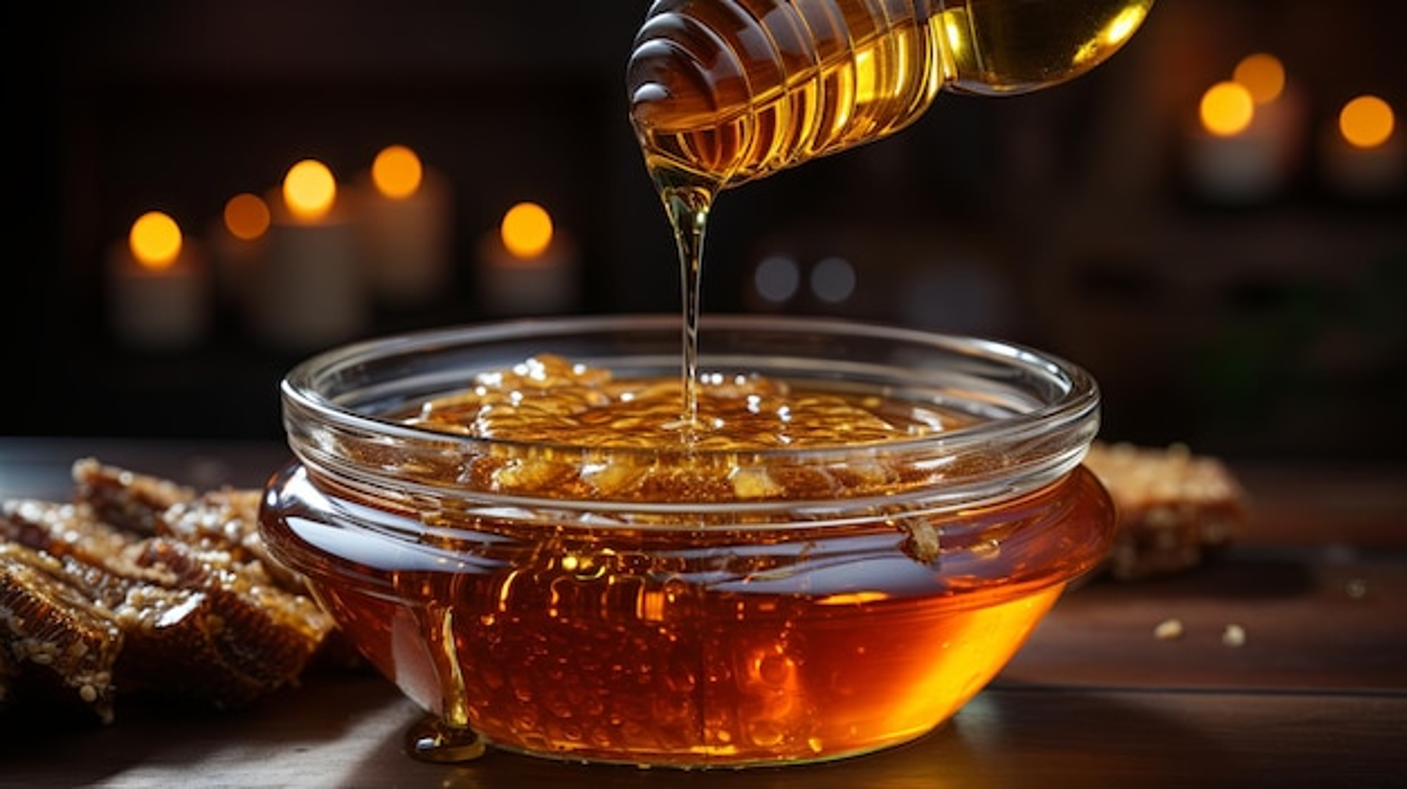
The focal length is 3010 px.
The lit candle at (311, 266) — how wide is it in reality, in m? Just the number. 0.06
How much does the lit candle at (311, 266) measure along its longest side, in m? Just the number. 0.11
